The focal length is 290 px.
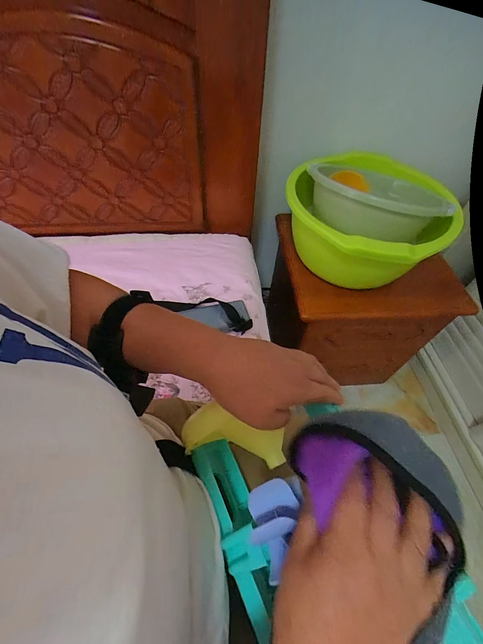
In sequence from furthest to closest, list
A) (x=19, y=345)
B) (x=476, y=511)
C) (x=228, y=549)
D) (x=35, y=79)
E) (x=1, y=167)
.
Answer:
(x=476, y=511) → (x=1, y=167) → (x=35, y=79) → (x=228, y=549) → (x=19, y=345)

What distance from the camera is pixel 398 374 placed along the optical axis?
1133 millimetres

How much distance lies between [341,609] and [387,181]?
838mm

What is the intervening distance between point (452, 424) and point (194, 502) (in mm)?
1097

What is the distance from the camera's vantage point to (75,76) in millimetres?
500

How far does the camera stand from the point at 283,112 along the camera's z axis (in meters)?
0.72

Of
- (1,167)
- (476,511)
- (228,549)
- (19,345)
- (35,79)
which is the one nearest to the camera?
(19,345)

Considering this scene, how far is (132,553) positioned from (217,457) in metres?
0.22

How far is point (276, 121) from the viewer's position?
0.77 m

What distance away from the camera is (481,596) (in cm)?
83.1

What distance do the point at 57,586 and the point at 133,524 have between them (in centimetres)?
5.1

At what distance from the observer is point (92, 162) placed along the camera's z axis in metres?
0.66

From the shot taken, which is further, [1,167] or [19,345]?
[1,167]

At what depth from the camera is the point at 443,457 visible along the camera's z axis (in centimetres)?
101.1

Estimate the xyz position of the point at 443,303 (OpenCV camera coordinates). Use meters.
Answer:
(0.527, -0.048, 0.755)

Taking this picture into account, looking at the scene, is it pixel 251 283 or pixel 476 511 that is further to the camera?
pixel 476 511

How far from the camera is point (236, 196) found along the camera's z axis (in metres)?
0.72

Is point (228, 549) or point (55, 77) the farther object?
point (55, 77)

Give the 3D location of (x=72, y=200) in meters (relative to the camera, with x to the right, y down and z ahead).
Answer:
(-0.429, -0.309, 0.734)

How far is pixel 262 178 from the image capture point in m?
1.04

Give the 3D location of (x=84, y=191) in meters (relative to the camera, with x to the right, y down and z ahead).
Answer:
(-0.390, -0.324, 0.717)

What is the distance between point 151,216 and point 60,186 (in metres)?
0.21

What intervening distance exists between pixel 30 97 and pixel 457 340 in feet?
4.38
